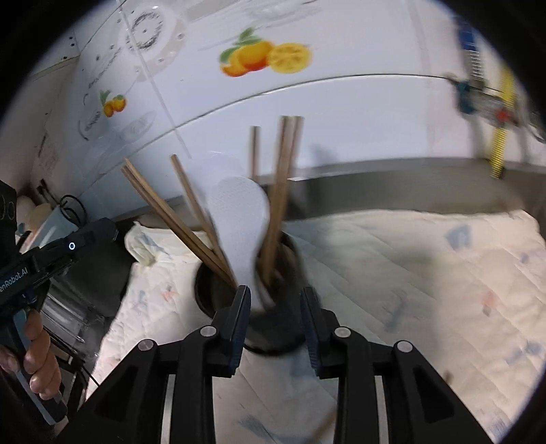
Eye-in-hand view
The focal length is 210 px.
For point (199, 277) and point (350, 333), how much farther from the camera is the first (cm)? Digits only.
11.8
Checking: how far is point (127, 219) from my camera right now (cm)? Digits only.
37.1
Point (134, 209) is how far from the camera (cm)? Digits only.
38.6
I'd like the distance from the camera to point (355, 64). In cm, please. Digits only.
15.1
What distance is point (165, 214) from the camera at (cm)? Digits only.
17.8
